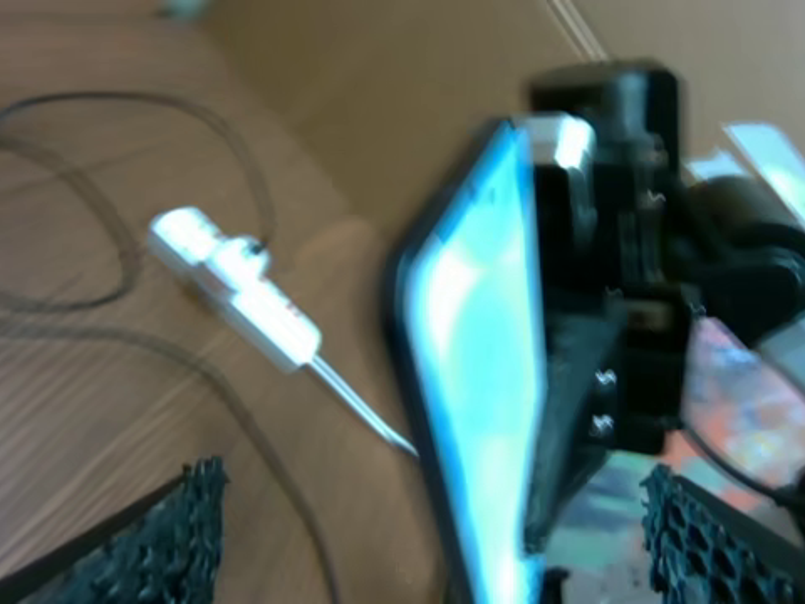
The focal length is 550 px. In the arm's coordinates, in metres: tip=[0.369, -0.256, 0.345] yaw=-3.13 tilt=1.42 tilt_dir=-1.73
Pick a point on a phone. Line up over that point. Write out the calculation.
Phone: at (463, 312)
Spot straight below the gripper: (435, 495)
Offset right in the image ≈ -0.015 m (measured parallel to the ground, though from here the point appears right of the landing spot)
Offset up in the image ≈ 0.021 m
Image right, in the arm's axes = (cos(yaw), sin(yaw)) = (cos(-3.13), sin(-3.13)) = (-1.000, -0.012)
Image up, in the arm's axes = (-sin(yaw), cos(yaw)) = (0.012, -1.000)
Move = offset right * image right + offset up * image up = -0.015 * (-1.000, -0.012) + 0.021 * (0.012, -1.000) = (0.015, -0.021) m
New position = tip + move = (0.369, -0.256) + (0.015, -0.021) = (0.384, -0.277) m
Distance to move = sqrt(0.015^2 + (-0.021)^2) = 0.026 m
Lined up before moving (within 0.02 m)? 0.026 >= 0.02, so no
